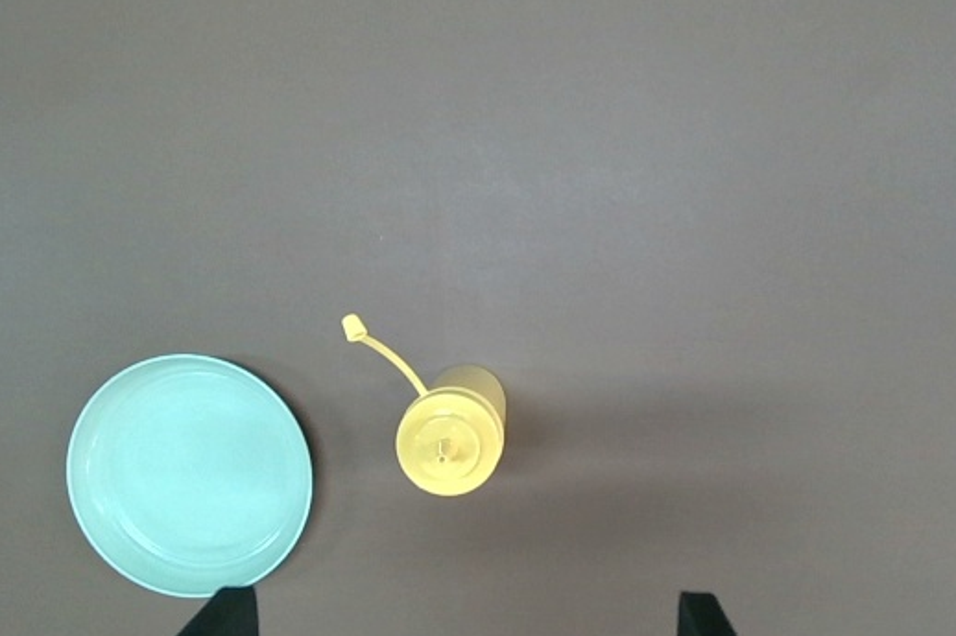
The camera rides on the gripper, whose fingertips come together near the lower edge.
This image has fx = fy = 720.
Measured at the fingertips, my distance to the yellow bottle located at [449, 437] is twenty-five centimetres.
